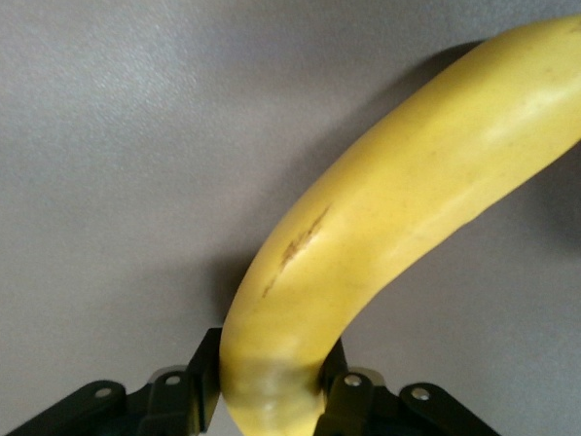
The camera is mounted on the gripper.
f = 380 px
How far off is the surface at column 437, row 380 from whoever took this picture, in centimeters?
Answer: Depth: 17.0 cm.
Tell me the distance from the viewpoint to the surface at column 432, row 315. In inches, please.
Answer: Looks like 6.1 in.
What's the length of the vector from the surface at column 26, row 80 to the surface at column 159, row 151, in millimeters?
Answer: Approximately 47 mm.
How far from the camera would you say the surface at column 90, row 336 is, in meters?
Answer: 0.166 m, roughly.
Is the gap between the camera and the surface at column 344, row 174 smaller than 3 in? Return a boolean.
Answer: False
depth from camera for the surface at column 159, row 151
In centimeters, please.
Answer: That's 13.3 cm.
